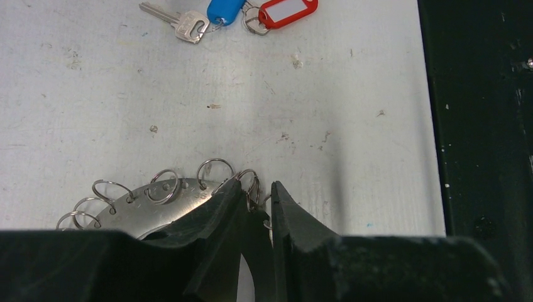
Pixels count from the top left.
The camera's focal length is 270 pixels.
If things can only be pushed rightward in the camera's view, which of the small silver key at x=183, y=22 or the red tag at x=289, y=14 should be pushed to widen the gap between them?
(1) the small silver key
(2) the red tag
Answer:
2
Consider two statements: the red tag at x=289, y=14 is to the right of the small silver key at x=183, y=22, and the red tag at x=289, y=14 is to the left of the small silver key at x=183, y=22. Which statement holds, the first claim or the second claim?
(1) the second claim
(2) the first claim
Answer:
2
